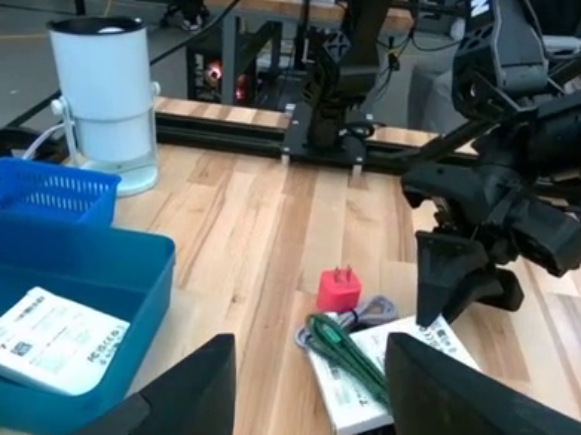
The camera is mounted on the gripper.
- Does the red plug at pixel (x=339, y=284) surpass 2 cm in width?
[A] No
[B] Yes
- B
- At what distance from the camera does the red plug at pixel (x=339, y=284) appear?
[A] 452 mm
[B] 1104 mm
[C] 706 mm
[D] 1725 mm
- A
